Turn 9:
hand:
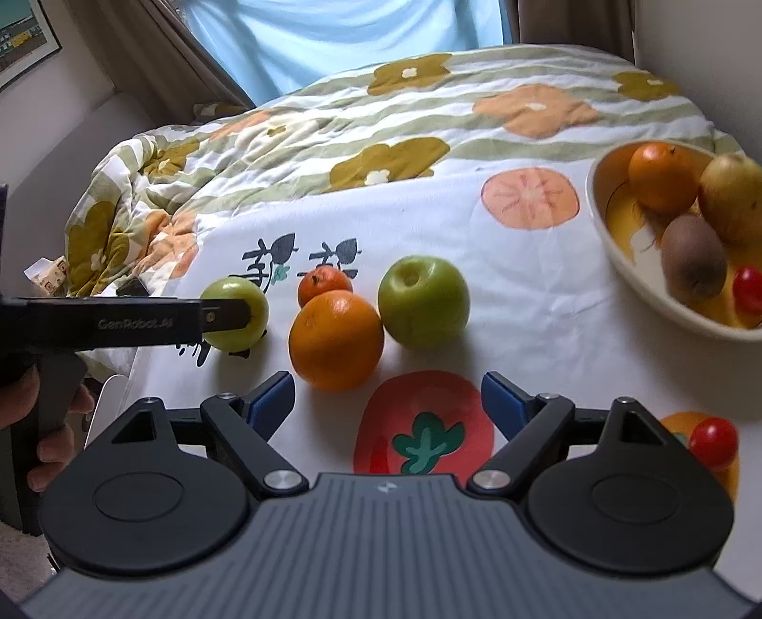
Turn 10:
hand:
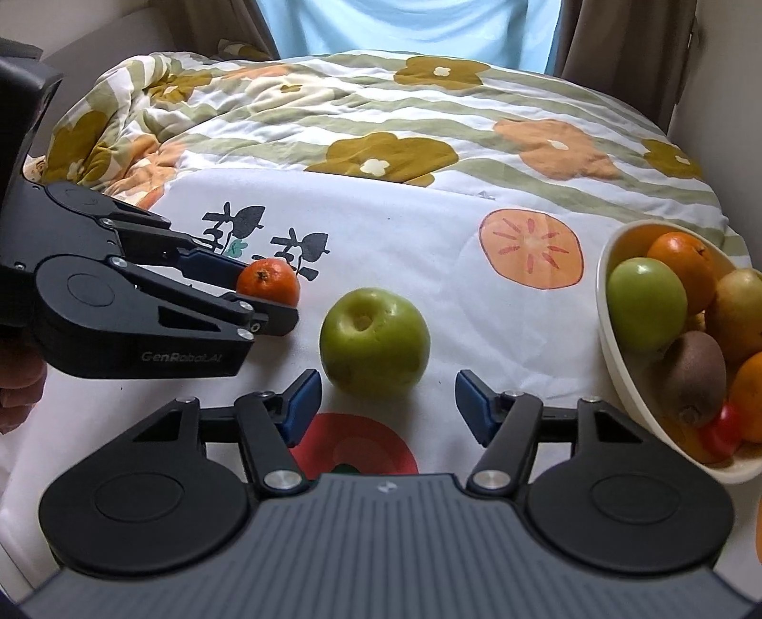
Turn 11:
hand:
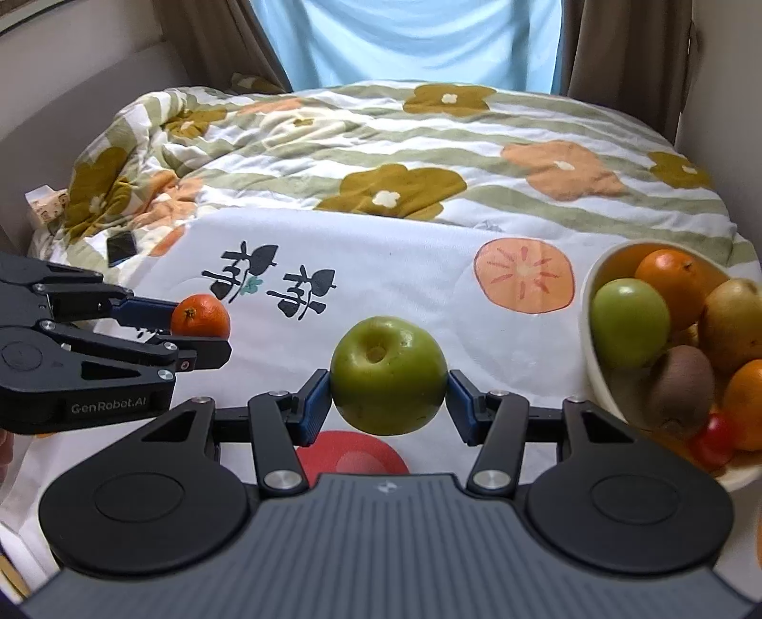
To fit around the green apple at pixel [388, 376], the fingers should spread 4.2 cm.
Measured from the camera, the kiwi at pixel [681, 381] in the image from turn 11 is 14.2 cm away.
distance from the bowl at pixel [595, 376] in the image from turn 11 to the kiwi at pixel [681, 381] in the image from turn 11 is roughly 5.8 cm
